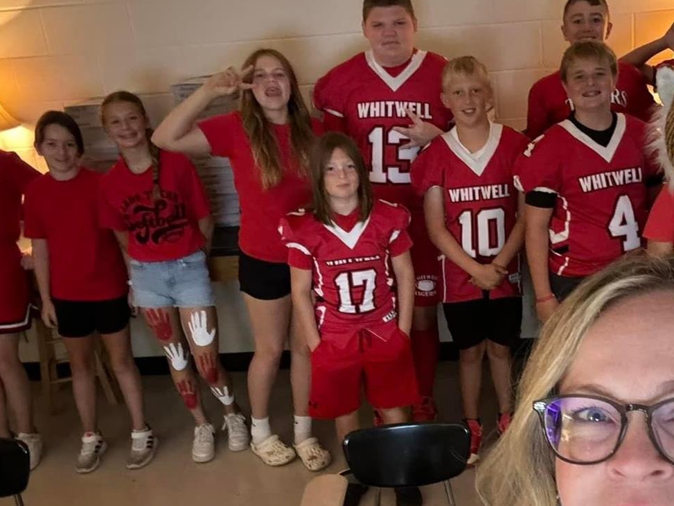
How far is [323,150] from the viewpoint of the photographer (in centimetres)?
290

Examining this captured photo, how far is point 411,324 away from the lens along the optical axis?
329 centimetres

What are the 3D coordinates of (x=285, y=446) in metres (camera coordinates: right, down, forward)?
(-0.21, 0.81, 3.62)

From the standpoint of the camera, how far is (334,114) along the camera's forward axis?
11.4 ft

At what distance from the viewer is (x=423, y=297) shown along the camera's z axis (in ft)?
11.3

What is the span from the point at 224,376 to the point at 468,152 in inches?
57.7

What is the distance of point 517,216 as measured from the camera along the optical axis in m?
3.16

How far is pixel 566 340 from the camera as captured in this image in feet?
3.37

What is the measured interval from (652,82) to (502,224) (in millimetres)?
966

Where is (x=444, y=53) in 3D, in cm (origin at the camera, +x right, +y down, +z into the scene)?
(48, -87, 385)

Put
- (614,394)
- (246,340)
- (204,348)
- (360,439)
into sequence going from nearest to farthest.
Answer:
(614,394) → (360,439) → (204,348) → (246,340)

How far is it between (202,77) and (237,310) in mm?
1147

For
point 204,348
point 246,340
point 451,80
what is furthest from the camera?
point 246,340

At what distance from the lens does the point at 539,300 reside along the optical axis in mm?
3011

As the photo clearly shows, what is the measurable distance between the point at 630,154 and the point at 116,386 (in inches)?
107

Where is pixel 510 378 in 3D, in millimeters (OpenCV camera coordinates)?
(698, 505, 3380)

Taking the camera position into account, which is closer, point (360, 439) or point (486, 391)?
point (360, 439)

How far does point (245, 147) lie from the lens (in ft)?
10.9

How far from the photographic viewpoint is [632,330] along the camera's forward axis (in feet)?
3.16

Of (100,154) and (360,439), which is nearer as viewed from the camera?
(360,439)

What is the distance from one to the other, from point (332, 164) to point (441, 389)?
1.56 m

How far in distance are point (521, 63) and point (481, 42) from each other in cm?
19

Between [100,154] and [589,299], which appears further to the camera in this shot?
[100,154]
